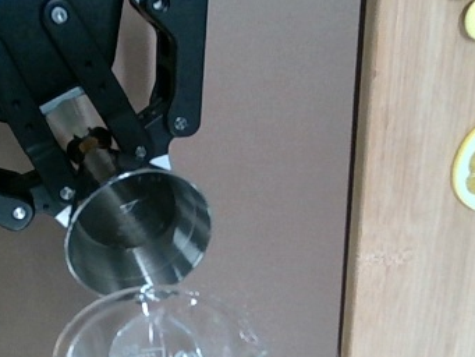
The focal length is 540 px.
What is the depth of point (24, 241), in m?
0.310
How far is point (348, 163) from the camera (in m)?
0.316
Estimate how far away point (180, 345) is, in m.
0.159
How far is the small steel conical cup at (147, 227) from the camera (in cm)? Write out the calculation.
True size ~ 4.7 cm
Opposite edges: (65, 240), (210, 218)
Size in the image = sqrt((210 - 65)**2 + (240 - 218)**2) = 147 px
Distance = focal length * true size / size in the image = 540 * 4.7 / 147 = 17.3 cm
